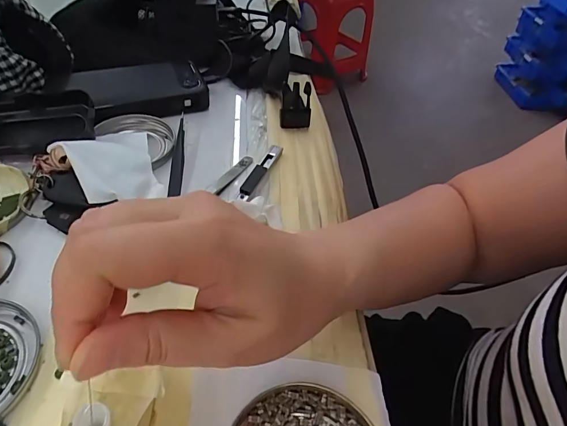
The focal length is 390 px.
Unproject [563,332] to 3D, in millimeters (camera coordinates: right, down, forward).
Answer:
(139, 59, 213)

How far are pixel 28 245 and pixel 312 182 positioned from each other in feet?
0.731

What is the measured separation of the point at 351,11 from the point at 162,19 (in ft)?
5.759

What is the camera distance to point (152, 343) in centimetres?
13.6

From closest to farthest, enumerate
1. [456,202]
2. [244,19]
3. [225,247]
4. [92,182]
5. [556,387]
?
[225,247]
[556,387]
[92,182]
[456,202]
[244,19]

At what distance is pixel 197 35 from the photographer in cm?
47.1

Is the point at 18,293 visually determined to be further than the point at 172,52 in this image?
No

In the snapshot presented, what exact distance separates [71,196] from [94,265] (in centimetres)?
19.3

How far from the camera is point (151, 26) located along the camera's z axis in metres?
0.467

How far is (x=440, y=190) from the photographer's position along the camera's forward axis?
0.339 meters

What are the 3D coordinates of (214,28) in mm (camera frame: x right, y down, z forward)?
(-88, -232, 482)

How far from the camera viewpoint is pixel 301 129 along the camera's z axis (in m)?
0.386

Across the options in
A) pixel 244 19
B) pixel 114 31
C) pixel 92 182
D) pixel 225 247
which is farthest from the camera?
pixel 244 19

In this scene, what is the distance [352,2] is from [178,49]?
5.507 ft

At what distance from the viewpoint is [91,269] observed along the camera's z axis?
12.0 centimetres

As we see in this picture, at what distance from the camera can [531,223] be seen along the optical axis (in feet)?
0.910

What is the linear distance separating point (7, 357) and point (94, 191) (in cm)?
12.0

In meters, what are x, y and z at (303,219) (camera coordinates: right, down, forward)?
(0.015, 0.005, 0.309)

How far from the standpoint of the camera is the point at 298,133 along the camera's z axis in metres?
0.383

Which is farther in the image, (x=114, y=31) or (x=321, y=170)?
(x=114, y=31)

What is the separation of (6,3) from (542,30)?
7.392 ft

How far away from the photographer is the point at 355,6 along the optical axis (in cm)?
191.9

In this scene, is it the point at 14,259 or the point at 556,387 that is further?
the point at 14,259
